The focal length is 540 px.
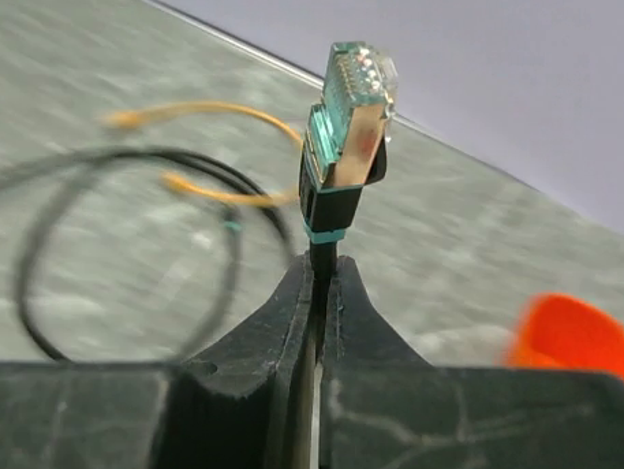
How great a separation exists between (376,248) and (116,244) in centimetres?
24.9

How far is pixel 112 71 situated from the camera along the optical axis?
63.1cm

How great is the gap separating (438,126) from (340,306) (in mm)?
624

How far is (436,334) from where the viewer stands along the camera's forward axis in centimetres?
50.6

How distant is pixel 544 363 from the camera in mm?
499

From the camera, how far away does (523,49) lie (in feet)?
1.853

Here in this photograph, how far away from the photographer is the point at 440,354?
49.3 centimetres

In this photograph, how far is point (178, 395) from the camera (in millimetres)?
37

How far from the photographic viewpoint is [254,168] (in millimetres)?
584

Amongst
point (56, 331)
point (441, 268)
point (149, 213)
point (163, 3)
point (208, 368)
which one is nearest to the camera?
point (208, 368)

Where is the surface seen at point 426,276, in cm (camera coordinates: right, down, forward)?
(11.7, 4.3, 54.6)

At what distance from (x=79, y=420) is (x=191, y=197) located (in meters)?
0.522

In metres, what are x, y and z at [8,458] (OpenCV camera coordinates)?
(-0.017, 0.013, 0.032)

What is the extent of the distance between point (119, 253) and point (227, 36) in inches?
14.73

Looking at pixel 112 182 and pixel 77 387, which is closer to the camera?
pixel 77 387

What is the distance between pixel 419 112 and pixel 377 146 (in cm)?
62.9

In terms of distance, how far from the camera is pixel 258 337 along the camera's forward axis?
89 millimetres

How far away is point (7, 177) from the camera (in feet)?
1.679

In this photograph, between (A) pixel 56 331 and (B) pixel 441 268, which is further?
(B) pixel 441 268

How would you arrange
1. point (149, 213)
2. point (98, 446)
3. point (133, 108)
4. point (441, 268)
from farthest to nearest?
point (133, 108), point (441, 268), point (149, 213), point (98, 446)

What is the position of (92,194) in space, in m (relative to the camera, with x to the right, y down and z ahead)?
(-0.208, -0.038, 0.520)

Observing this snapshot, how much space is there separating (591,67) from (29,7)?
67.1 centimetres

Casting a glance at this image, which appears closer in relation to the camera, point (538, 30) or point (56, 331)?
point (56, 331)
